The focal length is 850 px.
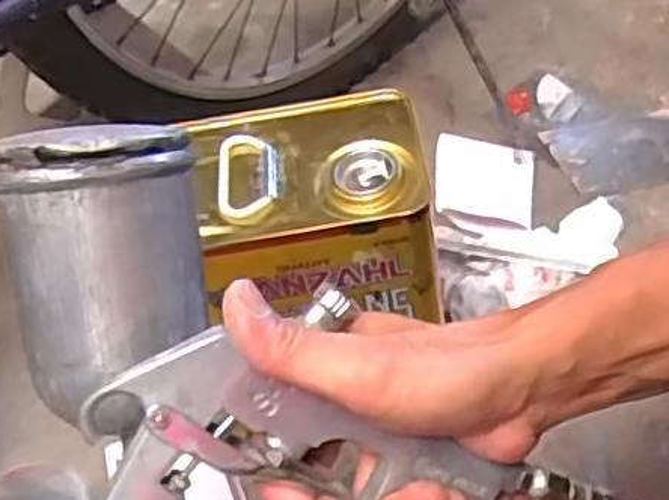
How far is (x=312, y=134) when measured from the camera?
20.66 inches

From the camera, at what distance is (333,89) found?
0.943 meters

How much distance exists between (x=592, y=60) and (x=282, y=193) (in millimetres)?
539

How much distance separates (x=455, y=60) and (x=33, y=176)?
689 millimetres

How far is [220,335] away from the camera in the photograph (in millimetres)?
319

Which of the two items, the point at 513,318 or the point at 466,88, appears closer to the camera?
the point at 513,318

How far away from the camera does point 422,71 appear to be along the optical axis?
3.109ft

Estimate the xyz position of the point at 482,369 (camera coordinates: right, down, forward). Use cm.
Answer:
(5.5, 4.4, 31.3)

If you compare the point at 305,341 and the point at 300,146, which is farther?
the point at 300,146

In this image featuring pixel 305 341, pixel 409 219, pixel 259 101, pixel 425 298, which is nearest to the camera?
pixel 305 341

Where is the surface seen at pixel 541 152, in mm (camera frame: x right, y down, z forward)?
(203, -95, 815)

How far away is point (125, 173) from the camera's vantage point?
32.7 cm

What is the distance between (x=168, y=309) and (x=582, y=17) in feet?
2.499

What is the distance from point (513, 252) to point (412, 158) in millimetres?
267

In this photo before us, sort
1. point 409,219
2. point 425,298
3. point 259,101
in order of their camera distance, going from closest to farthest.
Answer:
point 409,219
point 425,298
point 259,101

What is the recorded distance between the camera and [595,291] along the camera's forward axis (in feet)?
1.084

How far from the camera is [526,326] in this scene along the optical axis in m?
0.326

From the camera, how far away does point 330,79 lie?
0.926 metres

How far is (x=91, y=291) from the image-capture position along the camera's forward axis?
333mm

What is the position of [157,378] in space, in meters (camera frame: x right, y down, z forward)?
(-0.063, 0.046, 0.316)

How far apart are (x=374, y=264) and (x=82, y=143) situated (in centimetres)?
21.8

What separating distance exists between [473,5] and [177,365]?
80.2 centimetres

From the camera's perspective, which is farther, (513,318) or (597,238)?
(597,238)
